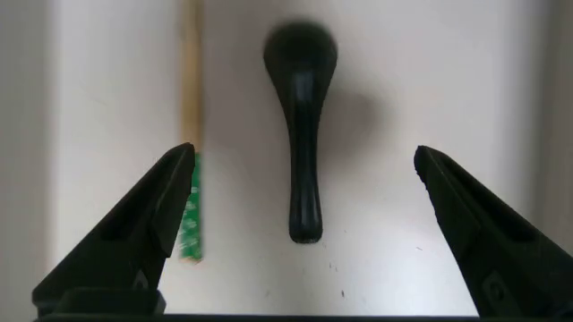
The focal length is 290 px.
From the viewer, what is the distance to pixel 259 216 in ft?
0.64

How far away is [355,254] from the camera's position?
19.1 cm

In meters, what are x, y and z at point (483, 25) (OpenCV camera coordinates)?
(0.118, -0.080, 0.172)

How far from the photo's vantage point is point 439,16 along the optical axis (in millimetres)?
174

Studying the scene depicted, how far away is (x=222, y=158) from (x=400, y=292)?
14.6 centimetres

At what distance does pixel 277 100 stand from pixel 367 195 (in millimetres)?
83

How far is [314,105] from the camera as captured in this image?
161 millimetres

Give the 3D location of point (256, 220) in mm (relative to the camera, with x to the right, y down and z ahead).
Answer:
(-19, 40, 194)

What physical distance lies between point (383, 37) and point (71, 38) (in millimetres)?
205

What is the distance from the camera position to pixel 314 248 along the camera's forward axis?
0.19m

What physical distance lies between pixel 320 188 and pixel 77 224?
0.17 m

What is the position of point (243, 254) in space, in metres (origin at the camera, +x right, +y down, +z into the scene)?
(-0.028, 0.064, 0.197)

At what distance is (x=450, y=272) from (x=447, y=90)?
11.6 centimetres

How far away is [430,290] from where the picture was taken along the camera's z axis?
190mm

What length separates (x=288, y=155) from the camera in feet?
0.62

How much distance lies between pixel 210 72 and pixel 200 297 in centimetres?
15.2

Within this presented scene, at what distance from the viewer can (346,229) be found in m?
0.19

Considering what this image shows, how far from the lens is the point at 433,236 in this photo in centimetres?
18.6
